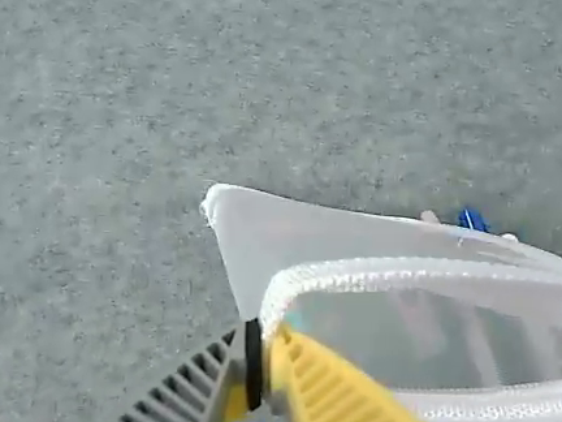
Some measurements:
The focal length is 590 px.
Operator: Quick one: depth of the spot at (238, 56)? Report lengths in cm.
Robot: 39.1 cm
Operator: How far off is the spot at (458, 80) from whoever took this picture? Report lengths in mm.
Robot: 394 mm
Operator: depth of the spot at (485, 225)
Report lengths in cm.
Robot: 34.9 cm
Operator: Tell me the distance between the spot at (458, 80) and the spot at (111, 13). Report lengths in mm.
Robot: 232 mm
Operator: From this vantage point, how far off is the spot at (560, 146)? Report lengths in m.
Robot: 0.376 m
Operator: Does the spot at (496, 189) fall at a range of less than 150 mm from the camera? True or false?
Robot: false
